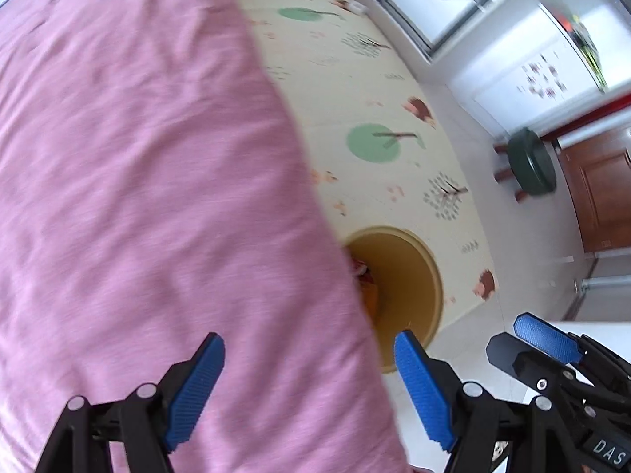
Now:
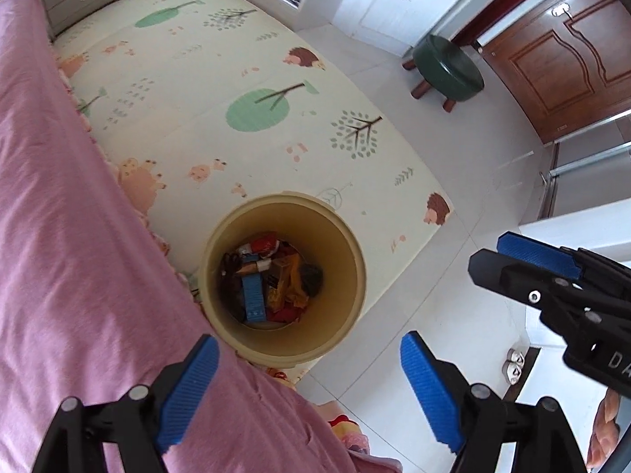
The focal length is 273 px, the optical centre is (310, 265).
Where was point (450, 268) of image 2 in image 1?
[476, 341]
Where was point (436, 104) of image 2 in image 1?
[510, 191]
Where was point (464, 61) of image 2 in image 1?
[546, 159]
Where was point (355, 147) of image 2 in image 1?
[441, 207]
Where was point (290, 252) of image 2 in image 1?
[369, 279]
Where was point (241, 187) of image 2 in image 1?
[343, 206]
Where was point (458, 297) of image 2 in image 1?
[477, 366]
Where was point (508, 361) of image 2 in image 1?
hidden
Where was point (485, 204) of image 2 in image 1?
[522, 293]
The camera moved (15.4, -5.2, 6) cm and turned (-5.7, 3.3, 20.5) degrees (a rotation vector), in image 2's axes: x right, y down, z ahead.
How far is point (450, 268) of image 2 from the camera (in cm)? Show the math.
Match in image 1: (476, 341)
Lens distortion: too large to triangulate
Depth by eye ≈ 88.8 cm
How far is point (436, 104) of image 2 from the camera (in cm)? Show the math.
Match in image 1: (510, 191)
Lens distortion: too large to triangulate
Depth by eye ≈ 98.7 cm
